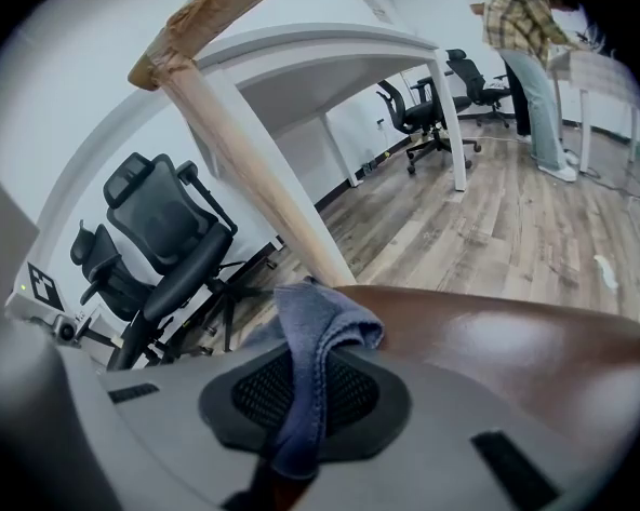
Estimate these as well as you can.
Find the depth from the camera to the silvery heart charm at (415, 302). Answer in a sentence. I'd need a view that shows the silvery heart charm, and this one doesn't.
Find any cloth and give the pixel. (318, 330)
